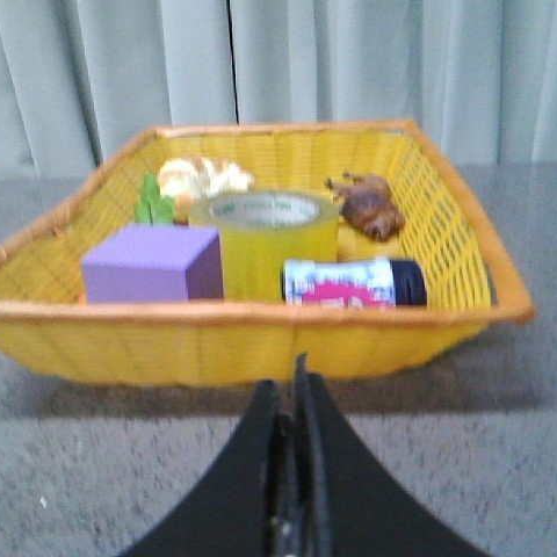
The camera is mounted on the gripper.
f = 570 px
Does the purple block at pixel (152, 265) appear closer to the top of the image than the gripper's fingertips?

Yep.

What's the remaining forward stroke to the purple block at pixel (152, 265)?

18 centimetres.

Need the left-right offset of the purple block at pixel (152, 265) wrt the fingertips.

7 centimetres to the left.

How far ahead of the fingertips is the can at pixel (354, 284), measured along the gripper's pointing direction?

19 centimetres.

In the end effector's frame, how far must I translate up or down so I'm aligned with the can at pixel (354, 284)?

5 centimetres down.

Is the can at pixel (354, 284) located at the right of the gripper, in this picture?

Yep.

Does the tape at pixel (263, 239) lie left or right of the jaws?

Left.

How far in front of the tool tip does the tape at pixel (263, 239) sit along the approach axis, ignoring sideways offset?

25 centimetres.

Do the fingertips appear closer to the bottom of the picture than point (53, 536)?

Nope.

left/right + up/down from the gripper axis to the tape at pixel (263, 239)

2 centimetres to the left, 4 centimetres down.

